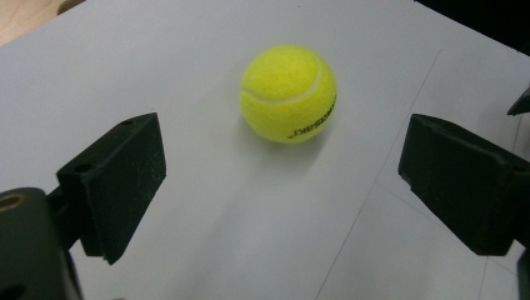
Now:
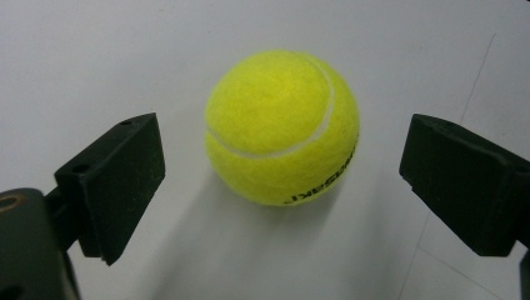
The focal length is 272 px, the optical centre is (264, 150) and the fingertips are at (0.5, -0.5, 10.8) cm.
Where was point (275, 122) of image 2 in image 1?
[287, 82]
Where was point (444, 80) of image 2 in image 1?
[402, 78]
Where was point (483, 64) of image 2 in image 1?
[431, 69]
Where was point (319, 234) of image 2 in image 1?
[307, 175]
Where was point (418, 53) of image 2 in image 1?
[385, 58]
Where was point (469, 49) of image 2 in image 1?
[422, 58]
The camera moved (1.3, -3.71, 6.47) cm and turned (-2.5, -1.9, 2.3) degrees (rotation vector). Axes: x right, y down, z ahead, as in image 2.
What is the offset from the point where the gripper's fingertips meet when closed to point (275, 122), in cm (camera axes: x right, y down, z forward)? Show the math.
Same point in image 1: (287, 82)
Lens distortion: small
With the camera's turn undone = (287, 82) rotated by (2.5, 1.9, -2.3) degrees = (293, 68)
Parallax in y = 68 - 122 = -54 px
Pixels from centre = 68 - 150 = -82 px
Depth = (focal length × move down - pixels from centre × move ahead) / parallax = (272 × (-3.71) - (-82) × 6.47) / (-54) = (-1009.12 - (-530.54)) / (-54) = -478.58 / (-54) = 8.9 cm
Right of the camera = (x - centre x) × depth / focal length = (275 - 264) × 8.9 / 272 = 0.4 cm
Down from the camera = (y - centre y) × depth / focal length = (122 - 150) × 8.9 / 272 = -0.9 cm
From the fingertips = (right, down, depth) - fingertips = (0.4, -0.9, 8.9) - (0.5, -0.5, 10.8) = (-0.1, -0.4, -1.9) cm
Between the fingers? yes
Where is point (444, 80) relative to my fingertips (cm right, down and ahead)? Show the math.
Same point in image 1: (402, 78)
Lens distortion: small
With the camera's turn undone = (402, 78) rotated by (2.5, 1.9, -2.3) degrees = (412, 58)
Parallax in x = 412 - 444 = -32 px
Pixels from centre = 412 - 264 = 148 px
Depth = (focal length × move right - pixels from centre × move ahead) / parallax = (272 × 1.3 - 148 × 6.47) / (-32) = (353.6 - 957.56) / (-32) = -603.96 / (-32) = 18.9 cm
Right of the camera = (x - centre x) × depth / focal length = (444 - 264) × 18.9 / 272 = 12.5 cm
Down from the camera = (y - centre y) × depth / focal length = (80 - 150) × 18.9 / 272 = -4.9 cm
From the fingertips = (right, down, depth) - fingertips = (12.5, -4.9, 18.9) - (0.5, -0.5, 10.8) = (12.0, -4.4, 8.1) cm
Between the fingers? no
